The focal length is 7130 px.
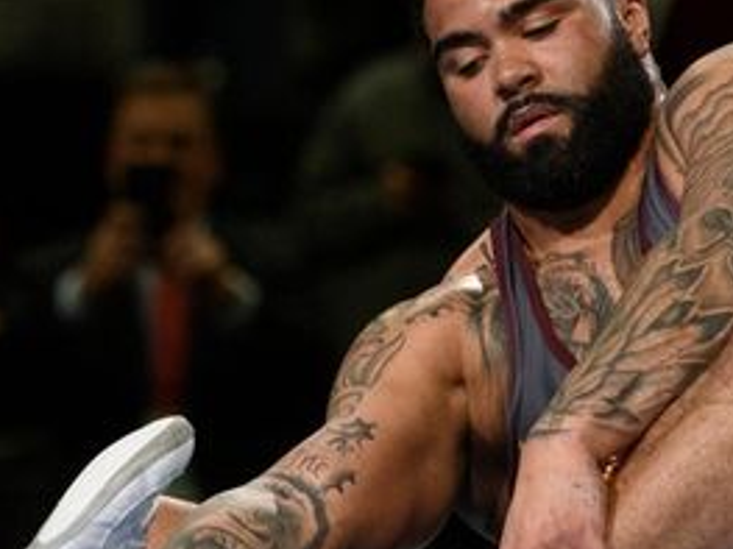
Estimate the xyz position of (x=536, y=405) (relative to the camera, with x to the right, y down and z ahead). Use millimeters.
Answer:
(160, 123, 6721)

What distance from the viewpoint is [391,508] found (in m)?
6.61

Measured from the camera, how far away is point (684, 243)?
620 centimetres

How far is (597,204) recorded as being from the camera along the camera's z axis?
685 cm

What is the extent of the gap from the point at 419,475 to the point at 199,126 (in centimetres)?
598

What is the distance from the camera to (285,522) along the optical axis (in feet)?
21.0

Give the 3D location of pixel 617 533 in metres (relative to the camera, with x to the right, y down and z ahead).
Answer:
(0.20, 0.21, 5.80)

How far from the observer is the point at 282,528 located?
640 cm

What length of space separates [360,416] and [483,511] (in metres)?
0.32

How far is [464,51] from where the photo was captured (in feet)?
22.0

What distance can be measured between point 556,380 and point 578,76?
287 mm

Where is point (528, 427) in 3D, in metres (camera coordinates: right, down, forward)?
(0.15, 0.14, 6.70)

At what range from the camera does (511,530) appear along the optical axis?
19.1ft

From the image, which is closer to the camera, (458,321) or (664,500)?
(664,500)

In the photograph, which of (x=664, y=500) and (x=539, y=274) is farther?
(x=539, y=274)

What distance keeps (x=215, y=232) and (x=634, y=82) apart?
6.48 metres

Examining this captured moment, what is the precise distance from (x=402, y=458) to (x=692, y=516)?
90 centimetres

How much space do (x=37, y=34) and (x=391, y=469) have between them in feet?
26.9

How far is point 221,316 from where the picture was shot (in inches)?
496

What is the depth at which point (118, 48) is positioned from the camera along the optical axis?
48.5 feet
